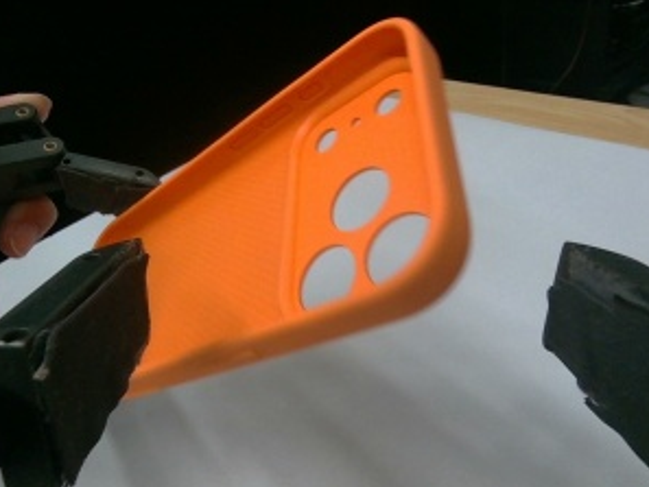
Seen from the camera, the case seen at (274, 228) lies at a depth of 5.0 in.
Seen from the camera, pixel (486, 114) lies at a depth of 18.7 in.
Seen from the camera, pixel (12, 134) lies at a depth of 7.0 in.
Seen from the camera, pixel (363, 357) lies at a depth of 10.6 in.
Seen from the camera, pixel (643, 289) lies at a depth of 3.0 in.
